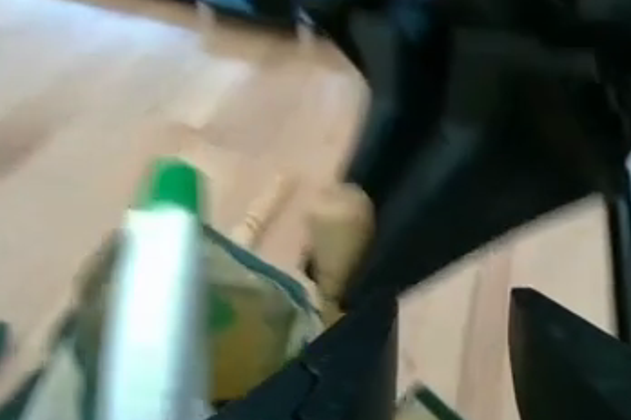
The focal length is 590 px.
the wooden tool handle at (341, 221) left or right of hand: left
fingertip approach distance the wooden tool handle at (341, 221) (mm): 44
